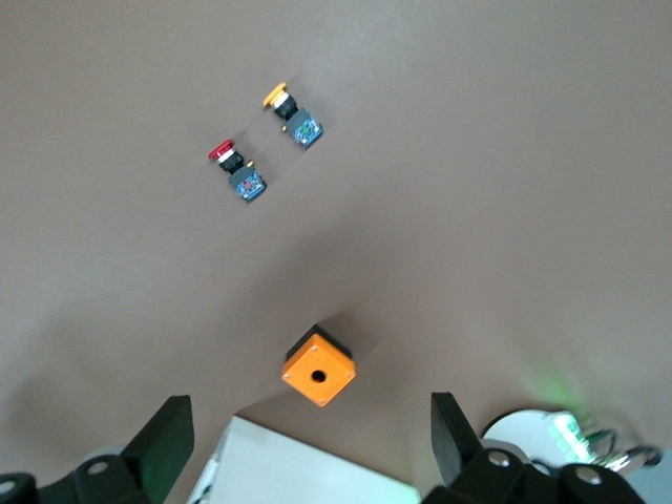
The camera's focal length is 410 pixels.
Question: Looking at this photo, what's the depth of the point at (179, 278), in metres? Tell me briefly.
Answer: Close to 0.588 m.

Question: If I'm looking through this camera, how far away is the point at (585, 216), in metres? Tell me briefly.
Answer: Close to 0.579 m.

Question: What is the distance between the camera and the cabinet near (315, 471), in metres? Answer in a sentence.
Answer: It's about 0.624 m away.

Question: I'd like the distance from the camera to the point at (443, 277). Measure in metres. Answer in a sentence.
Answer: That's 0.601 m.

